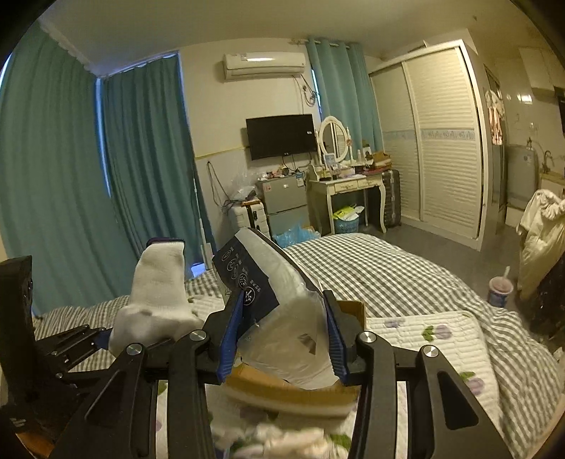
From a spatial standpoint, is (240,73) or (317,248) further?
(240,73)

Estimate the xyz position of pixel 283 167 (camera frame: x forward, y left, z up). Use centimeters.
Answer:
(214.6, -1.1, 62.1)

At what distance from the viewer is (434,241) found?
1.884m

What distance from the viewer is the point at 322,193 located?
207.5 centimetres

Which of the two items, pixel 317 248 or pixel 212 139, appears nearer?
pixel 317 248

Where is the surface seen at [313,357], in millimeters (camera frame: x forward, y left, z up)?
(98, -16, -65)

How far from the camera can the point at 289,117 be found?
2.062 metres

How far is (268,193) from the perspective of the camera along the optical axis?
1.877 metres

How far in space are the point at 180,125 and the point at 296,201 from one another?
139.9 cm

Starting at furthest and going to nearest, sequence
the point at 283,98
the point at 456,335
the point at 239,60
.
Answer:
the point at 283,98 > the point at 239,60 > the point at 456,335

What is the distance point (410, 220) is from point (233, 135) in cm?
222.7

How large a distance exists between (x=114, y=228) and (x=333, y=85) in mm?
2782

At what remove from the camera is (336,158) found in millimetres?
2332

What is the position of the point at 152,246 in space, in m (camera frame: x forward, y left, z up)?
(0.168, 0.114, -0.014)

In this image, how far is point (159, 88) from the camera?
5.333ft

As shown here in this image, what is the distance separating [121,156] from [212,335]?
235.8 centimetres

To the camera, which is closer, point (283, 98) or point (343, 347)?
point (343, 347)

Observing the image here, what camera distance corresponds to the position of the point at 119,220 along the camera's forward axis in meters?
1.760

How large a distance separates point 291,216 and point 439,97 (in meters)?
1.958

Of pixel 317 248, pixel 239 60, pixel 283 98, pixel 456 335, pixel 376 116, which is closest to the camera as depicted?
pixel 456 335

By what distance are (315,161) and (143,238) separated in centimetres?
200.1

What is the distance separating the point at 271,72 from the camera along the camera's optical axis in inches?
73.97

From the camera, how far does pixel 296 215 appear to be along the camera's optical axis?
6.701 feet
